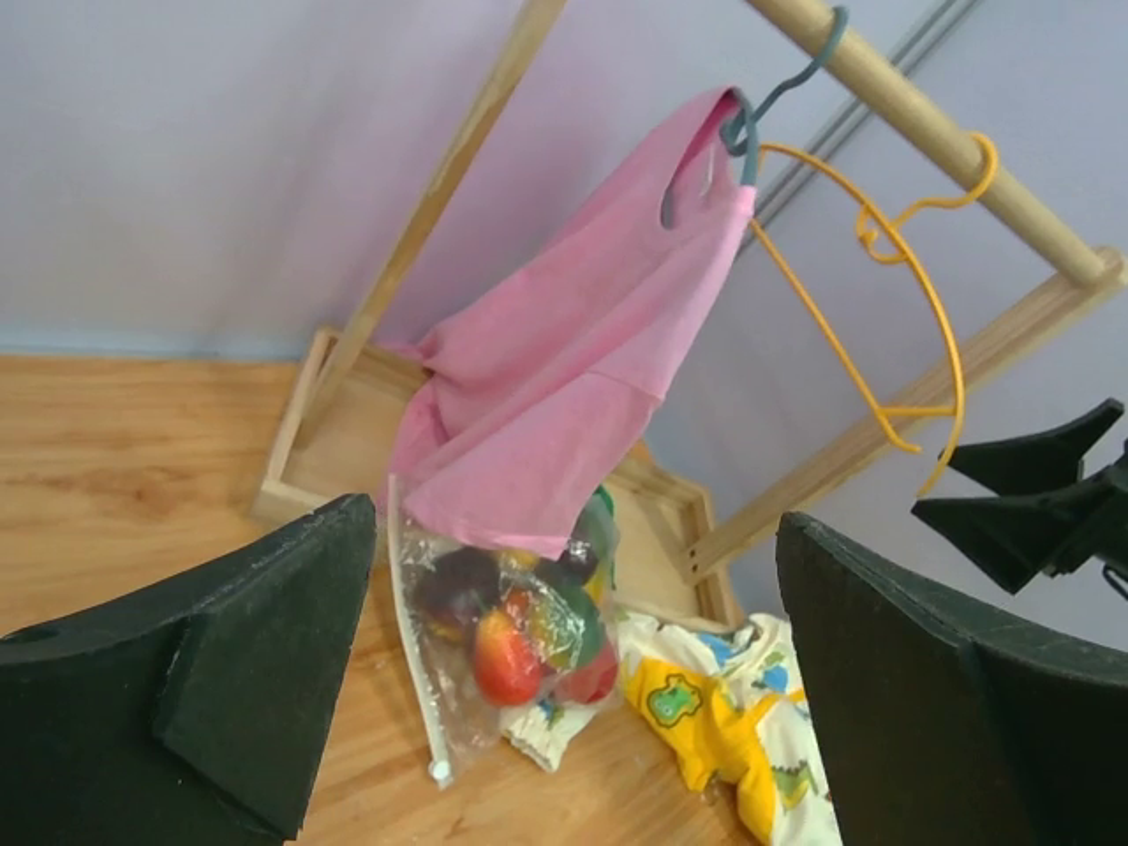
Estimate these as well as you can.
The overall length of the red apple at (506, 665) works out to 8.0 cm.
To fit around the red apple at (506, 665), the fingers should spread 5.3 cm.
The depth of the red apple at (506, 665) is 57.7 cm.
